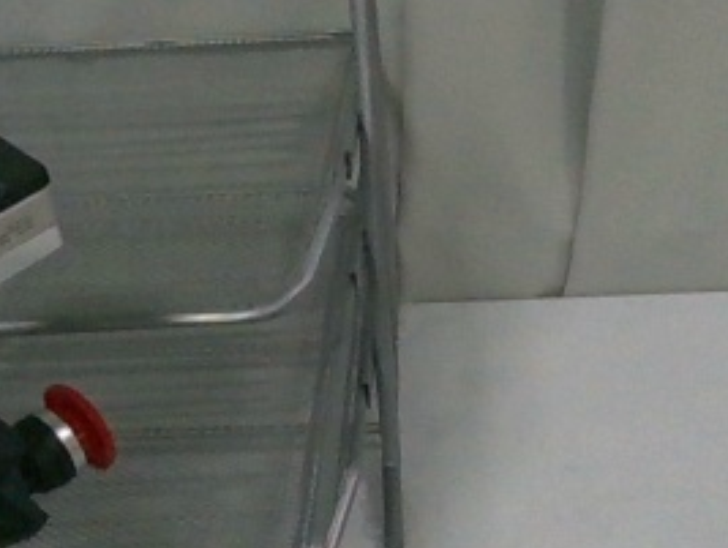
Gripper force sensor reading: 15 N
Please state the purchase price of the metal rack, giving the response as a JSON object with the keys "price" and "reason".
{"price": null, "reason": "The price cannot be determined from the photo."}
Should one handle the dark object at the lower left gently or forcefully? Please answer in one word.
Gently
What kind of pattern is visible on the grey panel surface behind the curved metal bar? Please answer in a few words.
Fine horizontal streaks or lines
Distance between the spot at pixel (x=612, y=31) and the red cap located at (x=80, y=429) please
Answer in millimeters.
416 millimeters
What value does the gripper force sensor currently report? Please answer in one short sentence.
The gripper force sensor reports 15 N.
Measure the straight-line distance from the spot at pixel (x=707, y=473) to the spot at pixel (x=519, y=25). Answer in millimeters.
284 millimeters
